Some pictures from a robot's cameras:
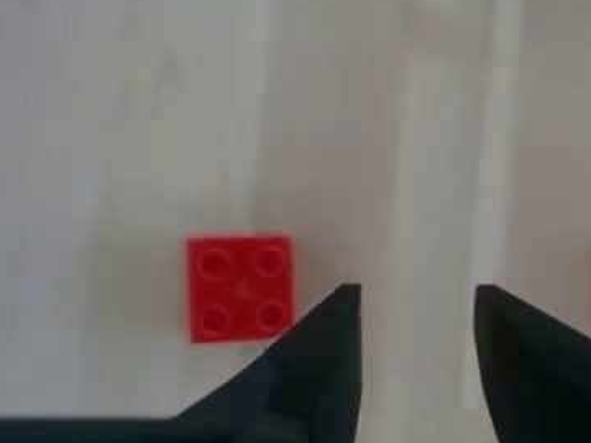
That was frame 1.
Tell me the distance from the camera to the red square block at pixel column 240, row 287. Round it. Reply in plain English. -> The z-distance from the camera to the red square block at pixel column 240, row 287 is 16 centimeters.
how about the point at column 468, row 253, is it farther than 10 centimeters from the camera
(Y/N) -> Y.
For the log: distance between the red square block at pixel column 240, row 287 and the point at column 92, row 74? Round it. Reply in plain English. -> The distance separating the red square block at pixel column 240, row 287 and the point at column 92, row 74 is roughly 8 centimeters.
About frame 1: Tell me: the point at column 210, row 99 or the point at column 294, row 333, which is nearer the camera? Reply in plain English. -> Between the point at column 210, row 99 and the point at column 294, row 333, the one that comes first in depth is the point at column 294, row 333.
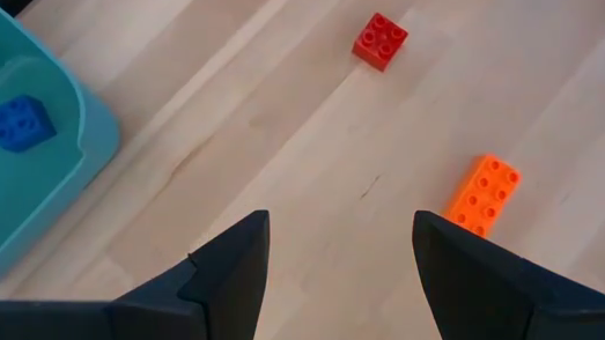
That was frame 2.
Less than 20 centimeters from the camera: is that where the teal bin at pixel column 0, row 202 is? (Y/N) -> N.
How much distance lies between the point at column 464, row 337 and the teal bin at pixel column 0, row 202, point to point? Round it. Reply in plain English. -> In the real scene, the point at column 464, row 337 and the teal bin at pixel column 0, row 202 are separated by 34 centimeters, point to point.
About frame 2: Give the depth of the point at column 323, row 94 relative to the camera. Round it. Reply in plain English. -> The estimated depth of the point at column 323, row 94 from the camera is 31 centimeters.
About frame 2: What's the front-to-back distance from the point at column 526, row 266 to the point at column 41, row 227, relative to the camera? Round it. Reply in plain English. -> Relative to the camera, the point at column 41, row 227 is deeper than the point at column 526, row 266 by 19 centimeters.
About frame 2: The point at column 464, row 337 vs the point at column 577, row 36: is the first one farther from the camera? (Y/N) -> N.
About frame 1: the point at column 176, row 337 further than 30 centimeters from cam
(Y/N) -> N.
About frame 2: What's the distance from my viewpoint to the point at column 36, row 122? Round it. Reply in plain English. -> The point at column 36, row 122 has a depth from the camera of 28 centimeters.
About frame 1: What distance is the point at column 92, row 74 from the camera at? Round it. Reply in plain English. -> The estimated depth of the point at column 92, row 74 from the camera is 17 centimeters.
